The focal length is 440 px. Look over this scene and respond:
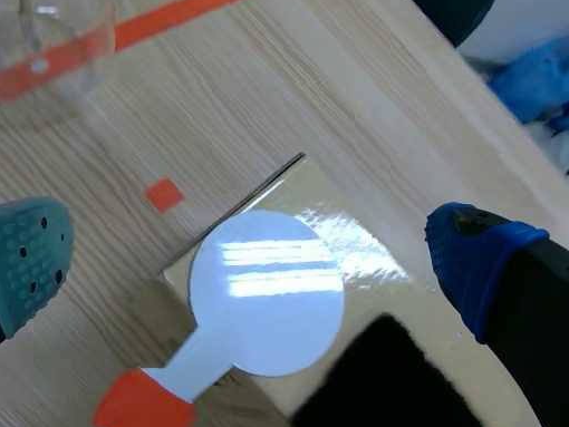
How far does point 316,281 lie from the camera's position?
194 millimetres

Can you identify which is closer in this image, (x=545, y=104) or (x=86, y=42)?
(x=86, y=42)

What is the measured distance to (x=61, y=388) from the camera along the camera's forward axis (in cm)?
23.1

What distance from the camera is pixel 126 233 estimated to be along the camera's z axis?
273 mm

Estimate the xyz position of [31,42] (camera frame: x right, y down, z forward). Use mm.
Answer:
(-163, -110, 278)

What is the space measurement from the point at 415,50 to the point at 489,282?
42.5 centimetres

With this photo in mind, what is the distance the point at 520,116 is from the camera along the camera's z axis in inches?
65.50

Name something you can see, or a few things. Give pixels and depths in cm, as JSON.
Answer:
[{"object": "white paddle", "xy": [261, 296], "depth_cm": 18.2}]

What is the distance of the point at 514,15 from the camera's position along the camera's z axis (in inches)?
57.89

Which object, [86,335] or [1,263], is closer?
[1,263]

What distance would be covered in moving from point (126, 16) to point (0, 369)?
0.254 m

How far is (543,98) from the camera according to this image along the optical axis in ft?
5.141

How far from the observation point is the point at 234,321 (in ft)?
0.573

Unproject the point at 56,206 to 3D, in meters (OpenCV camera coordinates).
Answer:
(-0.053, -0.002, 0.101)

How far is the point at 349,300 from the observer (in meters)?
0.198

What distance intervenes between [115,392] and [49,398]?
104mm

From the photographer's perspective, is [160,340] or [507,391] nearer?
[507,391]

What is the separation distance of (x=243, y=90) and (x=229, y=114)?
0.091ft
